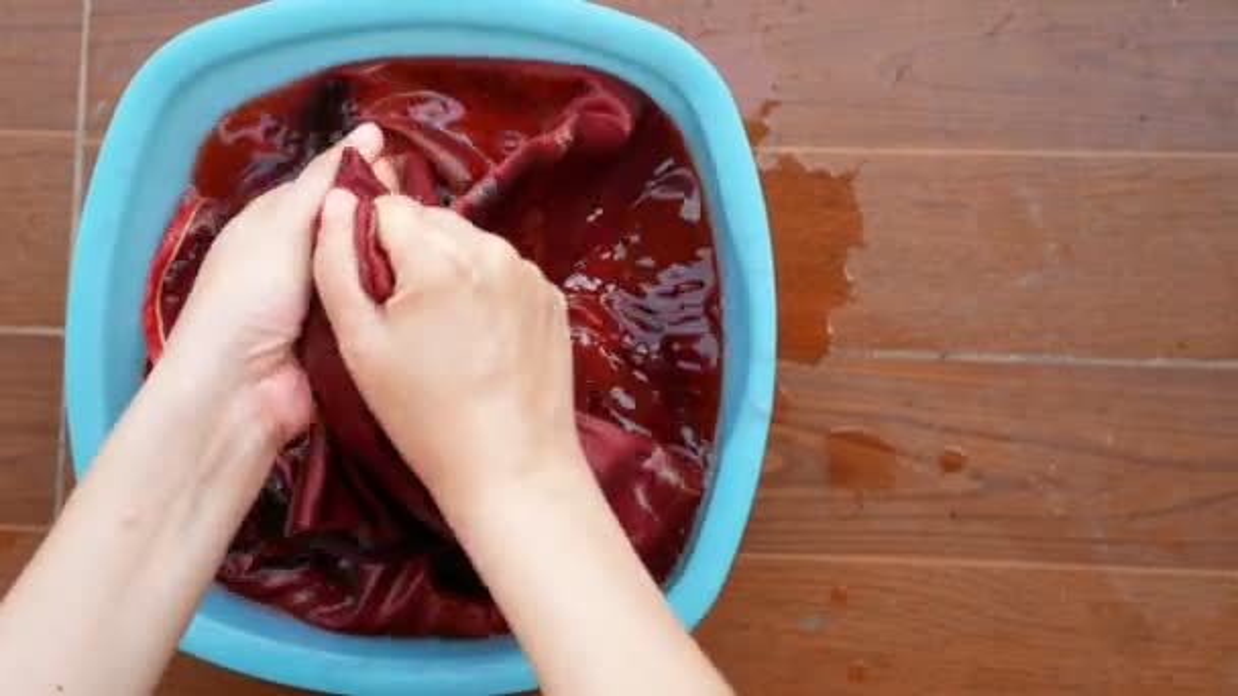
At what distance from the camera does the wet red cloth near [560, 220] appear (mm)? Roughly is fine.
912 mm
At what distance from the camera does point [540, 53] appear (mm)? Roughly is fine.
893 mm
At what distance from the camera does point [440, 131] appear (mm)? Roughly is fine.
903 mm
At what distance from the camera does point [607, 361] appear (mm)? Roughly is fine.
892 mm
